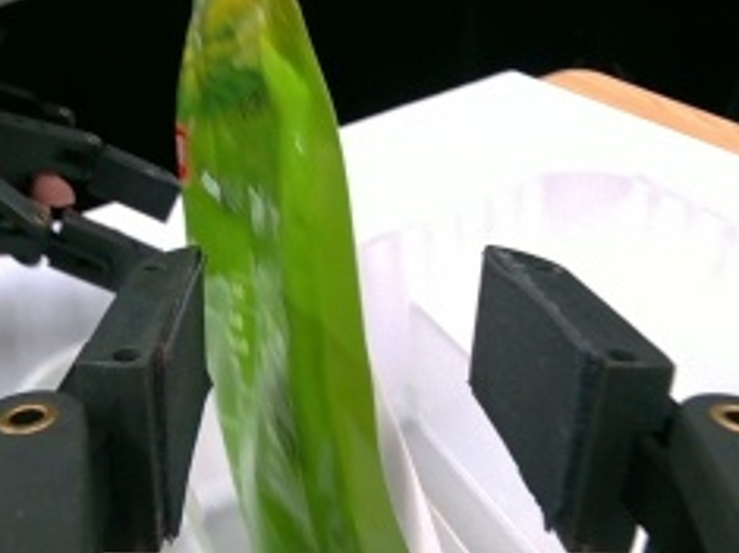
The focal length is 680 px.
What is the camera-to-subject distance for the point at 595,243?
0.923ft

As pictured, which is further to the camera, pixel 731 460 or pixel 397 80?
pixel 397 80

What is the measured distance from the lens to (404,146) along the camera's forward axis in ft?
1.578

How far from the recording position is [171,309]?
85 millimetres

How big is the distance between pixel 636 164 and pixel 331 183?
15.01 inches

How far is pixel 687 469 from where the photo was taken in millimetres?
72

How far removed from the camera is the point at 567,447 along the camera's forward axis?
0.273 ft

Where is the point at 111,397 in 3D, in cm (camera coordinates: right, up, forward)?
(-2.8, -1.3, 7.1)

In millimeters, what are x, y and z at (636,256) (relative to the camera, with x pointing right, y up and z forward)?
(99, 8, 271)

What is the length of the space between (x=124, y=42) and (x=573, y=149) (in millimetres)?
718

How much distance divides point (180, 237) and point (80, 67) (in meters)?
0.661

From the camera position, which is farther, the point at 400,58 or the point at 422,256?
the point at 400,58

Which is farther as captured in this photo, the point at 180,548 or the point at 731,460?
the point at 180,548

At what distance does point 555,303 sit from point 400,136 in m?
0.416

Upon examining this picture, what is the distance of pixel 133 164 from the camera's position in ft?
0.983

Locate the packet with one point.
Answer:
(287,372)

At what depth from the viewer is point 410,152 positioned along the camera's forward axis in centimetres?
47.2

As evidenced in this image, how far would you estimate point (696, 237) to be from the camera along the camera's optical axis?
0.821 feet
